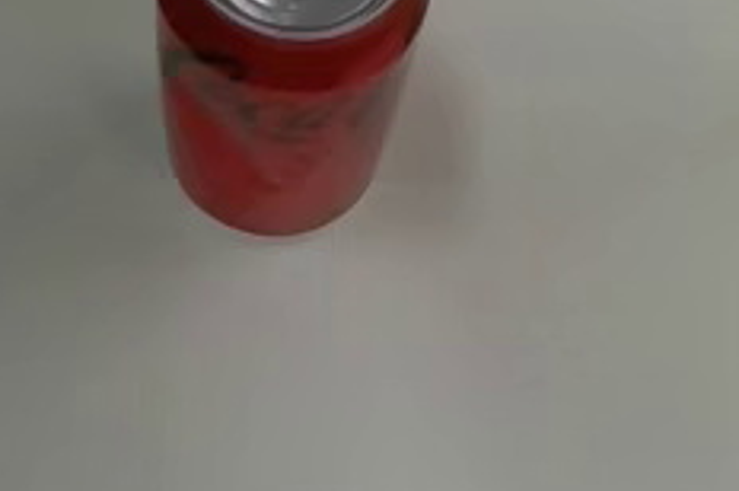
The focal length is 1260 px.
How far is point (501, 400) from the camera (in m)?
0.368
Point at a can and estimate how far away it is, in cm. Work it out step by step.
Pixel: (288, 7)
Endpoints: (161, 43), (419, 26)
Size in pixels = √((419 - 161)² + (43 - 26)²) = 259 px
Physical size ≈ 6.0 cm
Distance from the camera = focal length · physical size / size in pixels = 1260 · 6.0 / 259 = 29.2 cm
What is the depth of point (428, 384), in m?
0.366
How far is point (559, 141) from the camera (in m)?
0.411
